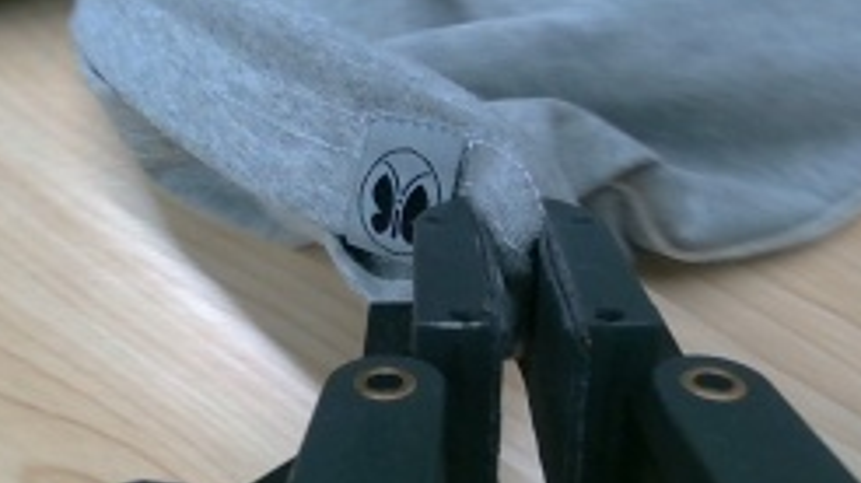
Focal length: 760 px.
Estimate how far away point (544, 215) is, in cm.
10.8
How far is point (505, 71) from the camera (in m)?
0.177
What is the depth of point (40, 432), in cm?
15.7
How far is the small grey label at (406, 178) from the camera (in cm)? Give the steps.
True size ≈ 2.2 cm
Edges: (389, 257), (419, 123)
Apparent size = √((419 − 389)² + (257 − 123)²) = 137 px
Depth = focal length × true size / apparent size = 760 × 2.2 / 137 = 12.2 cm
